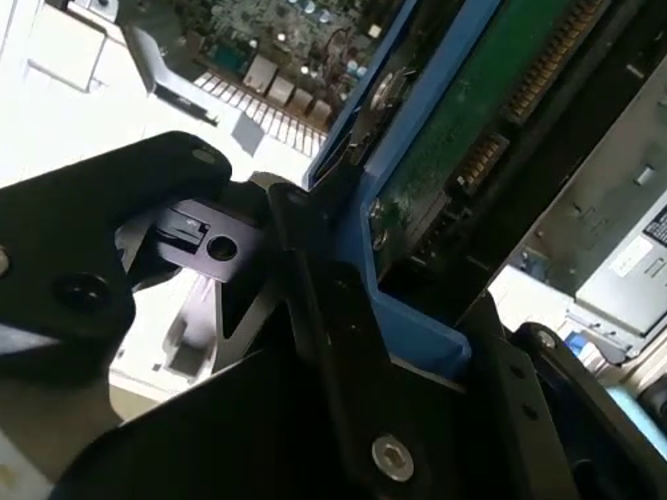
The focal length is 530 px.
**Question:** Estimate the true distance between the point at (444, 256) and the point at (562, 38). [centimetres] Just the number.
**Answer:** 5.1

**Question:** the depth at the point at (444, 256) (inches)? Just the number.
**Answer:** 4.6

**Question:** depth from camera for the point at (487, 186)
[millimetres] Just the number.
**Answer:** 111

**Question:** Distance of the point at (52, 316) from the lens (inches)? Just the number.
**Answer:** 2.6

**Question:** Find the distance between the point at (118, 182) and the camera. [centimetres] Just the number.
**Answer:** 9.3

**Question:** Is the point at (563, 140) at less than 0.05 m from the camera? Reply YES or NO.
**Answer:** NO

